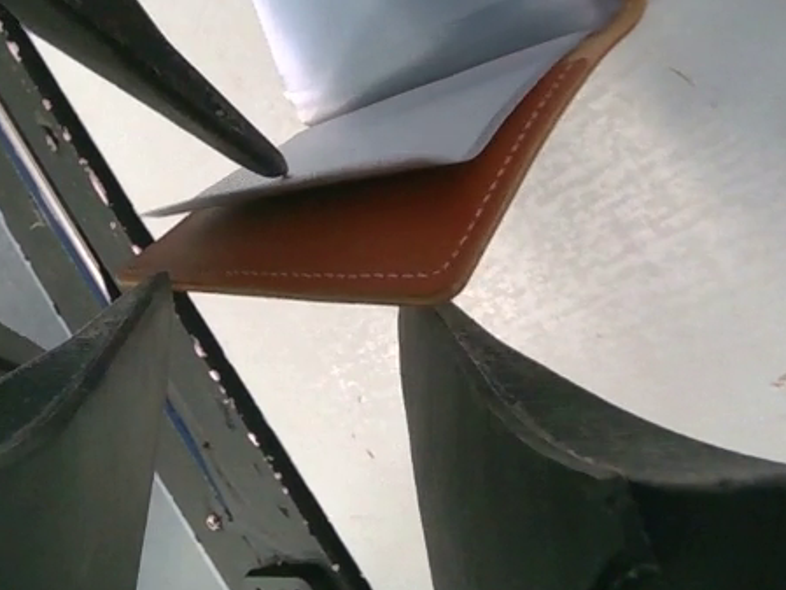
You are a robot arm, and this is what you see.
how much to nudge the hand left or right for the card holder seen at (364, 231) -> 0.014 m to the right.
